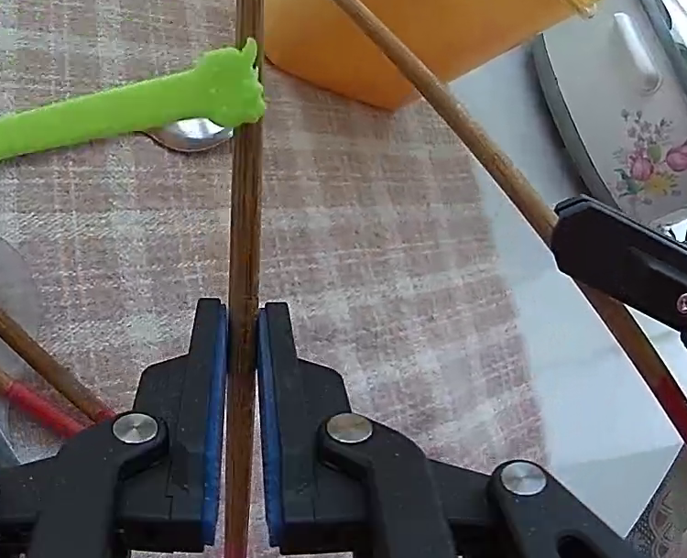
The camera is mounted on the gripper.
### Compare the depth of the spot at pixel <277, 37> and the floral cooker at <648, 110>; which is closer to the camera?
The spot at pixel <277, 37>.

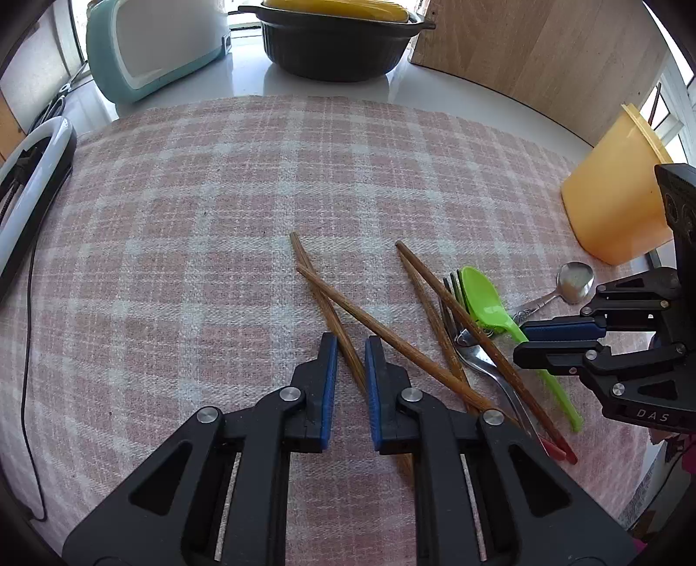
### Compare the depth of the spot at pixel <215, 92> and the pink plaid cloth at <217, 217>; which is closer to the camera?
The pink plaid cloth at <217, 217>.

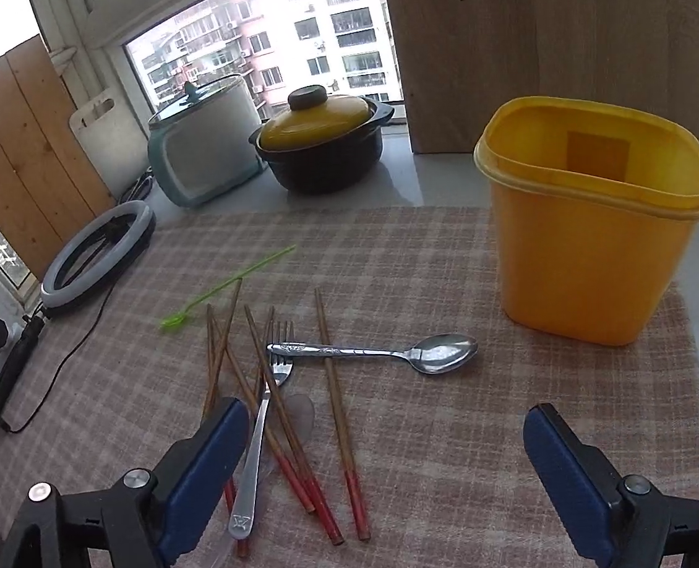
### Compare the depth of the checked cloth at <441, 546> and the chopsticks at <335, 396>; which is closer to the camera?
The checked cloth.

